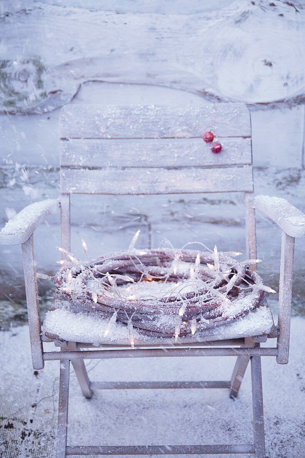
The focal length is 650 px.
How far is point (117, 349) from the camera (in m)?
1.174
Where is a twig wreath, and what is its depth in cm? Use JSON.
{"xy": [164, 289], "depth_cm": 127.5}
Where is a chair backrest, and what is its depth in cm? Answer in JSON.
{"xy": [154, 154], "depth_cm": 151.3}
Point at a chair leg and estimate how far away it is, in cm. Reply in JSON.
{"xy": [240, 369], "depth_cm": 143.0}
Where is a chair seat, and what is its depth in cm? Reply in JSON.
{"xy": [95, 326], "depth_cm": 115.6}
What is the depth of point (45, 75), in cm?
179.7
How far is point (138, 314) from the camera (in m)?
1.151
